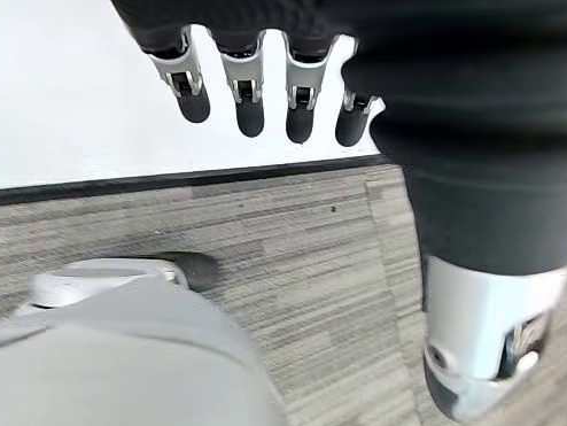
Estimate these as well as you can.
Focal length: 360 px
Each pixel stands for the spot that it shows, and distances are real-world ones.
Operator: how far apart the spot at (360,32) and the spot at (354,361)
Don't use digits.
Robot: Six hundred seventy-two millimetres
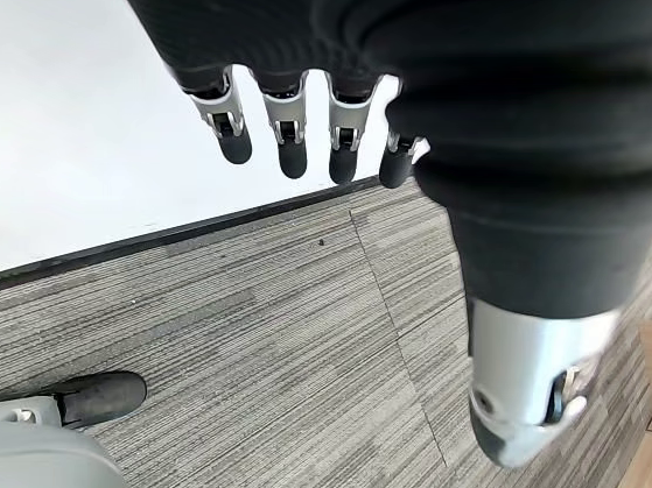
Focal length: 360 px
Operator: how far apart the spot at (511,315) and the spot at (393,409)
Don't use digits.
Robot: Six hundred ninety-four millimetres
